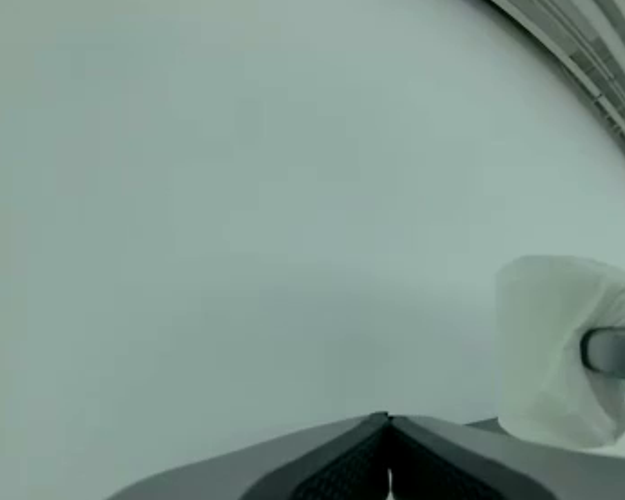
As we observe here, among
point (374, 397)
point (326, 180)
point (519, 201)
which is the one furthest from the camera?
point (519, 201)

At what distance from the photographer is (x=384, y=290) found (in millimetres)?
301

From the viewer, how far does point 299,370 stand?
0.25m

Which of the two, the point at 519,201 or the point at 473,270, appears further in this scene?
the point at 519,201

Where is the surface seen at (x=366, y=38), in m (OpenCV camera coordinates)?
(0.084, -0.407, 0.458)

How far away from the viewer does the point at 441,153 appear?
15.97 inches

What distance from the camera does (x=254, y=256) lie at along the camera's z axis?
278 millimetres

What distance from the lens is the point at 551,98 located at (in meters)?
0.73

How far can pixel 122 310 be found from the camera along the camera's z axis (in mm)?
233

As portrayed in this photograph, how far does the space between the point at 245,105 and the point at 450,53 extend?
21.67 inches

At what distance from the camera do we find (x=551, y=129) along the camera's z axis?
0.62 metres

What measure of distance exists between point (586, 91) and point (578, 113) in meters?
0.50

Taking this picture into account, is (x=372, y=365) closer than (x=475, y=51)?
Yes

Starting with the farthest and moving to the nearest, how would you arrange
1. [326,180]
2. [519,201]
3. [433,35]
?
1. [433,35]
2. [519,201]
3. [326,180]

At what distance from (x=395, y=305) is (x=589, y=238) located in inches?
27.41

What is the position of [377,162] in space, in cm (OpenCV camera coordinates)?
(8.5, -12.1, 36.0)

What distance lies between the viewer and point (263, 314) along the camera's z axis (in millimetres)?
262

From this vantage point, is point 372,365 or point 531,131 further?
point 531,131

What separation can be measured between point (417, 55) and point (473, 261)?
45.6 centimetres

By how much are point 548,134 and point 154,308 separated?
0.99 meters

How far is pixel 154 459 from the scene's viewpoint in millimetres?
196

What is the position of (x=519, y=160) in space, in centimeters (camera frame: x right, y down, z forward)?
(44.3, -21.5, 48.8)

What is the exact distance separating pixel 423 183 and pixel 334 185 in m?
0.14
